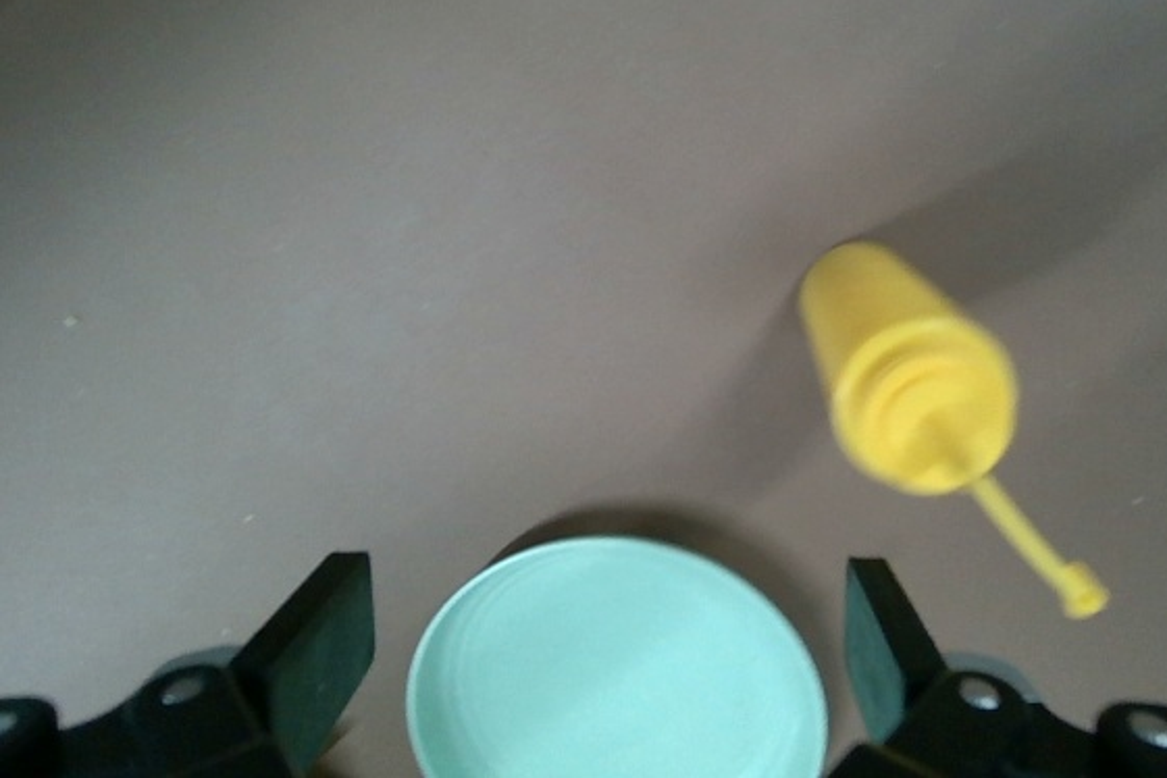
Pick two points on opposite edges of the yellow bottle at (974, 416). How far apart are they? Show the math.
Real size ≈ 4.1 cm
Edges: (910, 492), (1012, 372)
Apparent size = sqrt((1012 - 910)^2 + (492 - 372)^2) = 157 px
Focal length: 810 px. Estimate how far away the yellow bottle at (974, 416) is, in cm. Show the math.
Distance from the camera = focal length * real size / apparent size = 810 * 4.1 / 157 = 21.2 cm
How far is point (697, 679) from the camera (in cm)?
39.2
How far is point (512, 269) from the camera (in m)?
0.361
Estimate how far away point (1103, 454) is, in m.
0.358
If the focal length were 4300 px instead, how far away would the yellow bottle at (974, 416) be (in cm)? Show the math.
Distance from the camera = focal length * real size / apparent size = 4300 * 4.1 / 157 = 112.3 cm
